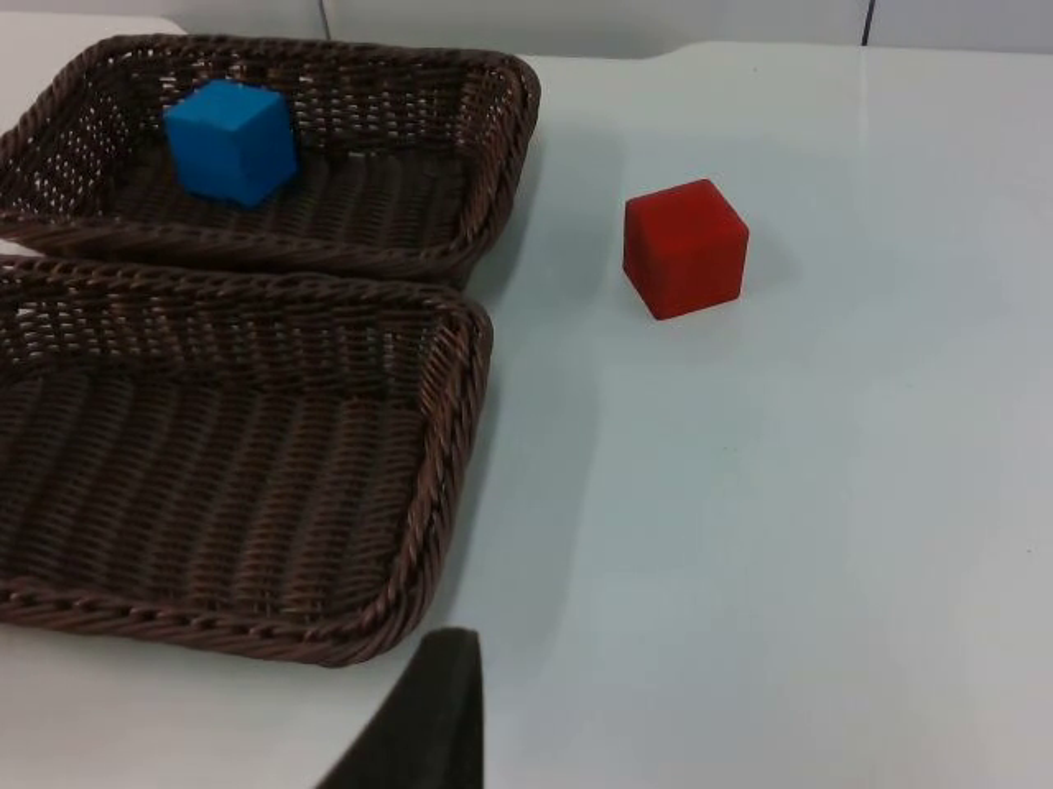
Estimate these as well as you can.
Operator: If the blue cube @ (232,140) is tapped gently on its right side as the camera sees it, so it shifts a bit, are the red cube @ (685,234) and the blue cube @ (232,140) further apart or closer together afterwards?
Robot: further apart
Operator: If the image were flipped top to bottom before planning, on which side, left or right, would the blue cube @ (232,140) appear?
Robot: left
